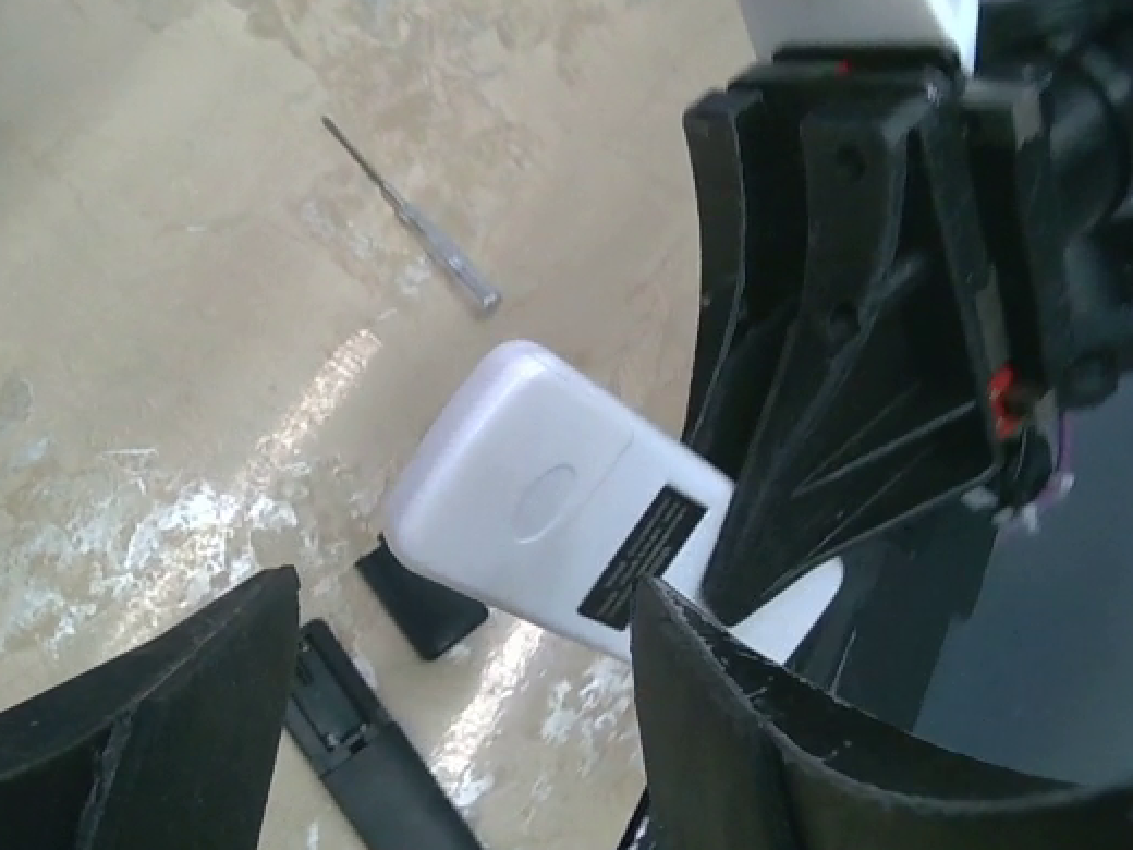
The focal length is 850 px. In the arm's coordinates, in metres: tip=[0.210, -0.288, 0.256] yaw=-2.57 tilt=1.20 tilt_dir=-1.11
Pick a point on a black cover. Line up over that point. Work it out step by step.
Black cover: at (356, 748)
Where the gripper would land: (332, 687)
Offset right in the picture ≈ 0.011 m
Offset up in the picture ≈ -0.025 m
Picture right, in the arm's axes = (cos(yaw), sin(yaw)) = (cos(-2.57), sin(-2.57)) = (-0.841, -0.541)
Picture up, in the arm's axes = (-sin(yaw), cos(yaw)) = (0.541, -0.841)
Move = offset right × picture right + offset up × picture up = 0.011 × (-0.841, -0.541) + (-0.025) × (0.541, -0.841) = (-0.023, 0.015) m
Goal = tip + move = (0.210, -0.288) + (-0.023, 0.015) = (0.187, -0.273) m
Length of the move = √((-0.023)² + 0.015²) = 0.027 m
Already lined up (within 0.02 m)? 0.027 ≥ 0.02, so no
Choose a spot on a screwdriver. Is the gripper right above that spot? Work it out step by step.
Screwdriver: at (439, 245)
Where the gripper would land: (332, 687)
Offset right in the picture ≈ 0.041 m
Offset up in the picture ≈ 0.222 m
Picture right, in the arm's axes = (cos(yaw), sin(yaw)) = (cos(-2.57), sin(-2.57)) = (-0.841, -0.541)
Picture up, in the arm's axes = (-sin(yaw), cos(yaw)) = (0.541, -0.841)
Move = offset right × picture right + offset up × picture up = 0.041 × (-0.841, -0.541) + 0.222 × (0.541, -0.841) = (0.086, -0.209) m
Goal = tip + move = (0.210, -0.288) + (0.086, -0.209) = (0.296, -0.497) m
Length of the move = √(0.086² + (-0.209)²) = 0.226 m
Lined up (within 0.02 m)? 0.226 ≥ 0.02, so no
